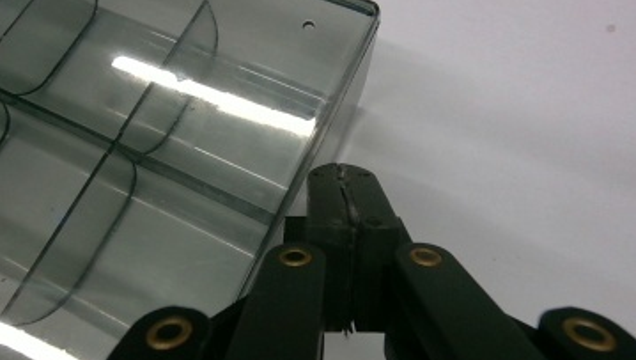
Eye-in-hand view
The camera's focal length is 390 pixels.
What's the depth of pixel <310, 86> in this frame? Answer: Around 152 millimeters
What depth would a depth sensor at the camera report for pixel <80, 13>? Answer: Around 164 millimeters
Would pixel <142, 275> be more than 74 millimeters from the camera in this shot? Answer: Yes
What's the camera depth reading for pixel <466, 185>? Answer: Around 141 millimeters
